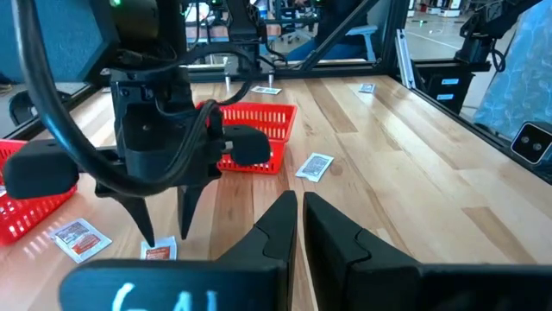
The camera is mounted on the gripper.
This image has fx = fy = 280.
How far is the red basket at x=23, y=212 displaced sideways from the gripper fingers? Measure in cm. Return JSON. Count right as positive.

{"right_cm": -26.7}

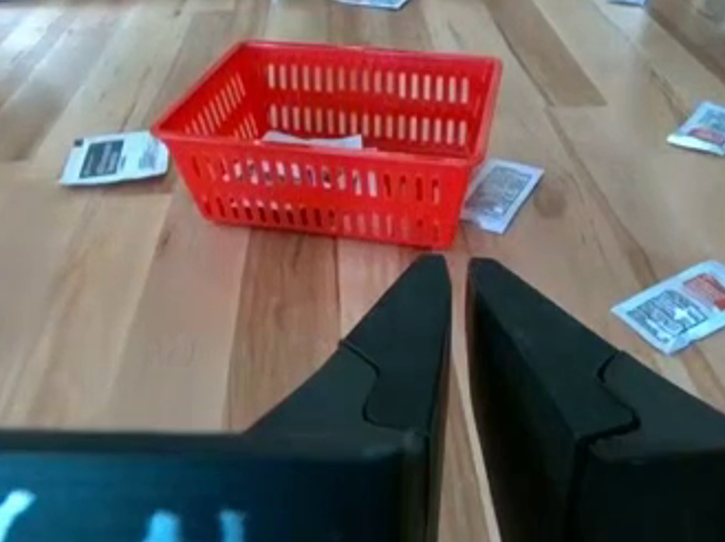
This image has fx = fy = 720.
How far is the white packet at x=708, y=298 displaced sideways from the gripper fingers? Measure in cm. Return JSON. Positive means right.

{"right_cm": 12.4}

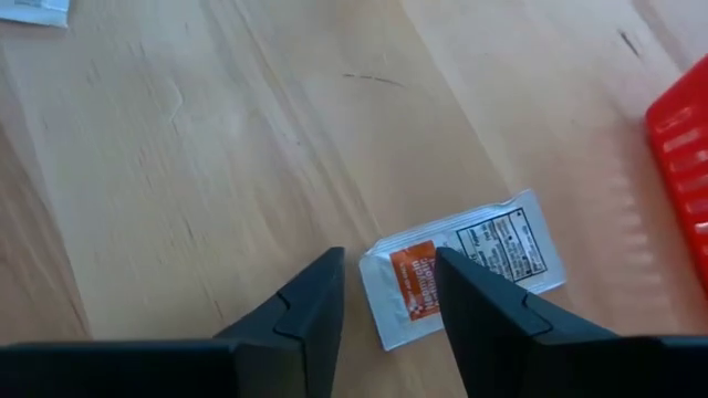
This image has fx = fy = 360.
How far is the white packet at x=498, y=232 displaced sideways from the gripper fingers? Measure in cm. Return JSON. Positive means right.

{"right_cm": 3.6}

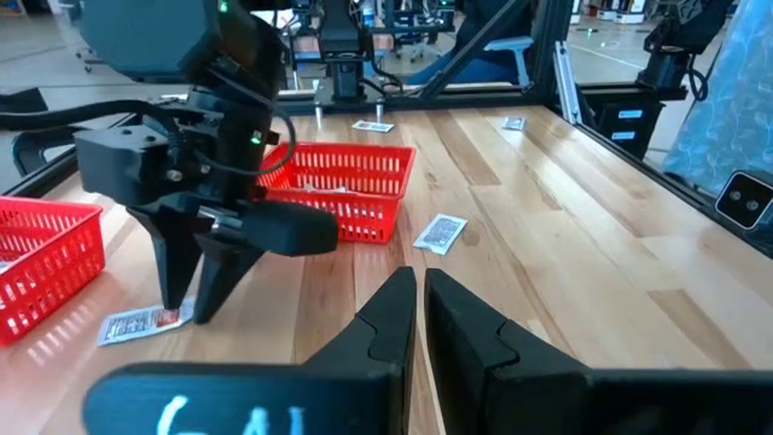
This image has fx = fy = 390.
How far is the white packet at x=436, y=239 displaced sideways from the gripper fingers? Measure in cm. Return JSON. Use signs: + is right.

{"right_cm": 3.3}

